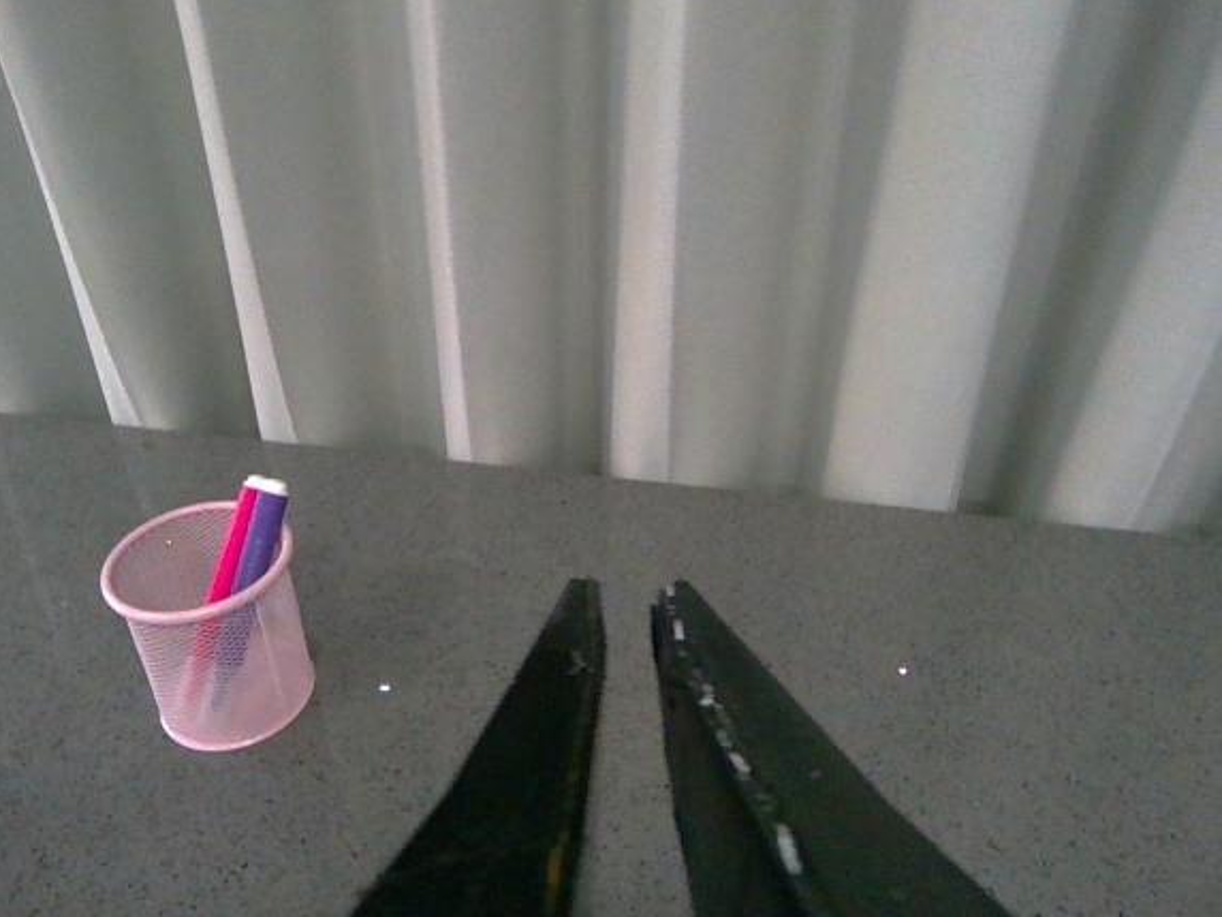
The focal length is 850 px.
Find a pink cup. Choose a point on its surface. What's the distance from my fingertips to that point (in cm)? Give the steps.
Where the fingertips would meet: at (605, 605), depth ~ 10.0 cm
Pink cup: at (227, 665), depth ~ 40.2 cm
Forward = object depth - fingertip depth = 40.2 - 10.0 = 30.2 cm
Right of the fingertips ~ -15.6 cm
Down from the fingertips ~ 9.7 cm
Straight-line distance = sqrt(forward**2 + right**2 + down**2) = sqrt(30.2**2 + (-15.6)**2 + 9.7**2) = 35.3 cm
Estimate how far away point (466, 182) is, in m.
0.56
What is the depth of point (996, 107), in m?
0.48
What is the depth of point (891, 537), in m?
0.58
